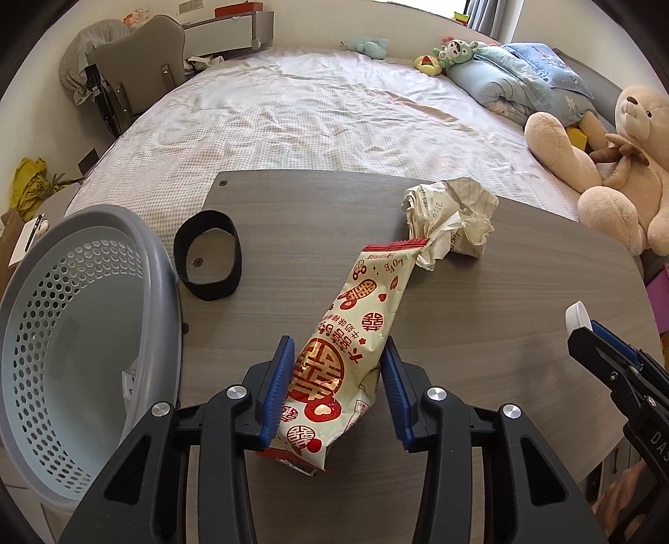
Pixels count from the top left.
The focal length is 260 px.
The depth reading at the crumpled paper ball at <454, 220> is 0.157 meters.
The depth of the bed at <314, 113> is 0.478 meters.
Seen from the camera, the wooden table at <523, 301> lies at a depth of 0.171 meters.
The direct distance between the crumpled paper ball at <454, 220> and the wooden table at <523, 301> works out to 0.095 meters.
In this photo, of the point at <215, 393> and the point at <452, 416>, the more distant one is the point at <215, 393>.
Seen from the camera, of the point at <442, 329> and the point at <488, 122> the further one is the point at <488, 122>.
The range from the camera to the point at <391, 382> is 0.091 meters.
